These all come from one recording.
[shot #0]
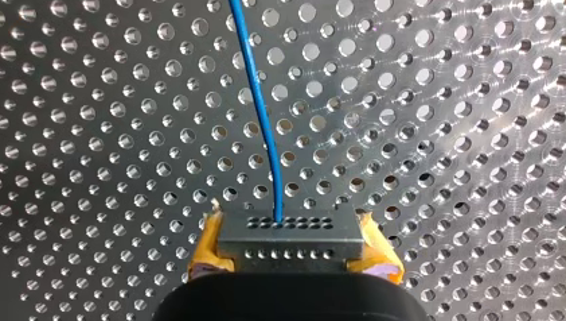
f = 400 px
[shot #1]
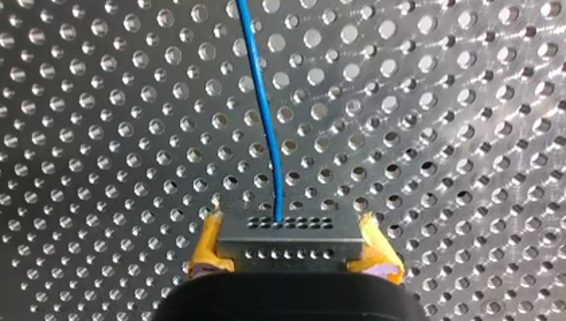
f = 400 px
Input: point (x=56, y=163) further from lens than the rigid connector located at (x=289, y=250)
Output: Yes
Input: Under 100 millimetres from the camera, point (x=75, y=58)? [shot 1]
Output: No
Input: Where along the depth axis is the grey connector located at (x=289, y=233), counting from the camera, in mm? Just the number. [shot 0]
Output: 114
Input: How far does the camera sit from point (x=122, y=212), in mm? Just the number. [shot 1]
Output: 272
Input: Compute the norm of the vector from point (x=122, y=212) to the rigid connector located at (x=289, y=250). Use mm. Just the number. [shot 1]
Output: 194
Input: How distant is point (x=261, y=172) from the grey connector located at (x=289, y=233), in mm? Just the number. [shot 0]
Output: 138
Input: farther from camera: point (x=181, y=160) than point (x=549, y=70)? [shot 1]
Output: Yes
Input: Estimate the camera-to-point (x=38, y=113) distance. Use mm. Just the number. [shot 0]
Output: 255
